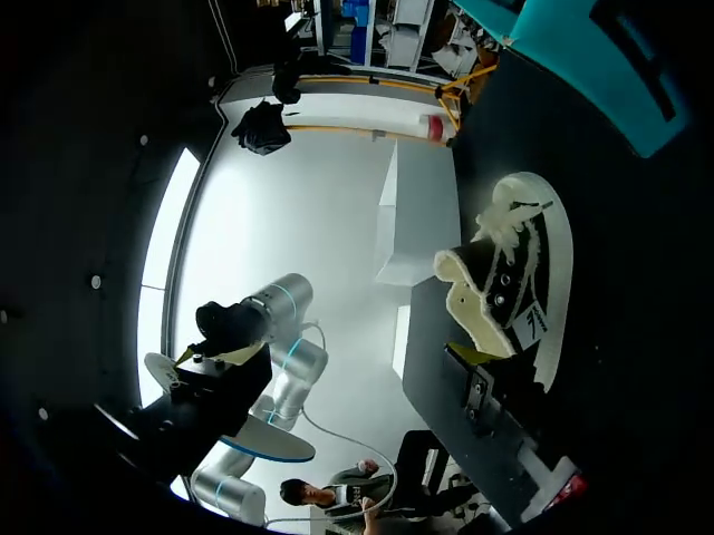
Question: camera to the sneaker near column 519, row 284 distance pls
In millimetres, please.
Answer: 168 millimetres

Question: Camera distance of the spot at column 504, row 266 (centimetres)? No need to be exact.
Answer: 17 centimetres

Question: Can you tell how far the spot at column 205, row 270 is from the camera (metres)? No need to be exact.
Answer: 1.65 metres

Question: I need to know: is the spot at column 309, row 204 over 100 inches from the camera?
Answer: No

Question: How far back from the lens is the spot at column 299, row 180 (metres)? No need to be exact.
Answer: 1.80 metres

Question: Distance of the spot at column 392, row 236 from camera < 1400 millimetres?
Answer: Yes

